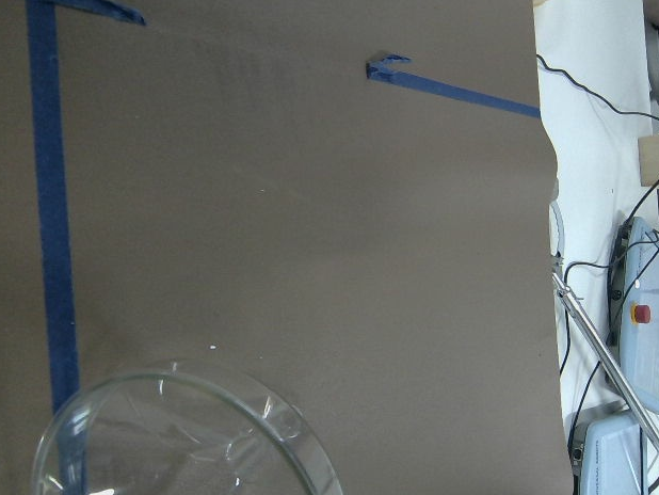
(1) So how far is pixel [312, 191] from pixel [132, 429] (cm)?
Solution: 15.6 cm
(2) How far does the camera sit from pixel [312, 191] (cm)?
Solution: 29.2 cm
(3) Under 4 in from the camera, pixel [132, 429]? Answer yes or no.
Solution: no
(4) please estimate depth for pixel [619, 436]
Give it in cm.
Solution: 96.5 cm
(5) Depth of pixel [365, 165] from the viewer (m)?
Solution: 0.327 m
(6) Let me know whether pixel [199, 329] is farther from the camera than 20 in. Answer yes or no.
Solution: no
